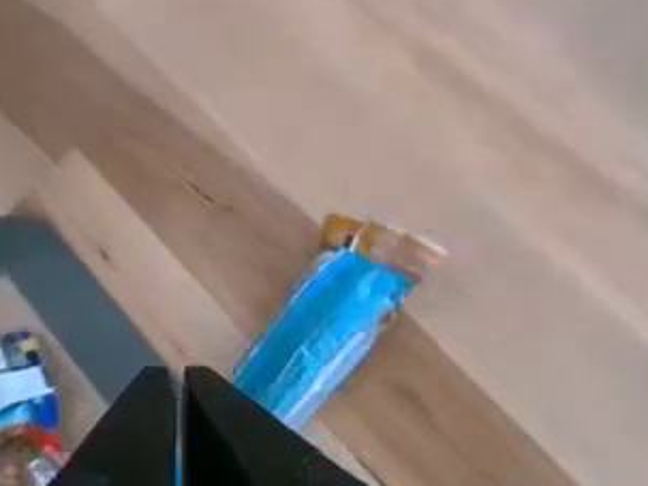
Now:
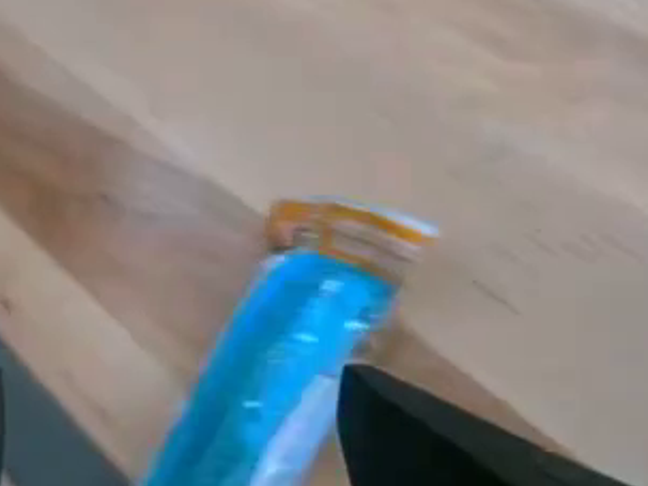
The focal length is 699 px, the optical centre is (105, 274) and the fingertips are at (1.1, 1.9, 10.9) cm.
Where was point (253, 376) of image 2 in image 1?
[314, 331]
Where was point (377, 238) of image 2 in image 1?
[405, 251]
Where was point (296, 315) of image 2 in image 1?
[348, 293]
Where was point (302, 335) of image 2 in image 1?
[350, 305]
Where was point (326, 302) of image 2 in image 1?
[369, 287]
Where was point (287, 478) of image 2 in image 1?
[323, 395]
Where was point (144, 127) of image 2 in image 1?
[233, 141]
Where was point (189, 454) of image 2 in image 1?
[264, 375]
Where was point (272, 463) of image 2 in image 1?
[319, 384]
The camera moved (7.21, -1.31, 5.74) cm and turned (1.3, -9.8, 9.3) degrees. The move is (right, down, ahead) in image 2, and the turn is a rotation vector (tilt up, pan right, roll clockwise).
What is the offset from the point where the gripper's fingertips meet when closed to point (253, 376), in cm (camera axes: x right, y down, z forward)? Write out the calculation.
In image 1: (314, 331)
Lens distortion: small
Corrected for the turn = (314, 331) rotated by (-1.3, 9.8, -9.3) degrees = (461, 304)
Shift in x = 461 - 253 = 208 px
Pixels from centre = 461 - 105 = 356 px
Depth = (focal length * move right - pixels from centre * move ahead) / shift = (699 * 7.21 - 356 * 5.74) / 208 = (5039.79 - 2043.44) / 208 = 2996.35 / 208 = 14.4 cm
Right of the camera = (x - centre x) * depth / focal length = (253 - 105) * 14.4 / 699 = 3.0 cm
Down from the camera = (y - centre y) * depth / focal length = (376 - 274) * 14.4 / 699 = 2.1 cm
From the fingertips = (right, down, depth) - fingertips = (3.0, 2.1, 14.4) - (1.1, 1.9, 10.9) = (1.9, 0.2, 3.5) cm
Between the fingers? no
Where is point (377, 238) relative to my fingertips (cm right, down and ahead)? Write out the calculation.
In image 1: (405, 251)
Lens distortion: small
Corrected for the turn = (405, 251) rotated by (-1.3, 9.8, -9.3) degrees = (551, 202)
Shift in x = 551 - 377 = 174 px
Pixels from centre = 551 - 105 = 446 px
Depth = (focal length * move right - pixels from centre * move ahead) / shift = (699 * 7.21 - 446 * 5.74) / 174 = (5039.79 - 2560.04) / 174 = 2479.75 / 174 = 14.3 cm
Right of the camera = (x - centre x) * depth / focal length = (377 - 105) * 14.3 / 699 = 5.6 cm
Down from the camera = (y - centre y) * depth / focal length = (238 - 274) * 14.3 / 699 = -0.7 cm
From the fingertips = (right, down, depth) - fingertips = (5.6, -0.7, 14.3) - (1.1, 1.9, 10.9) = (4.5, -2.6, 3.4) cm
Between the fingers? no
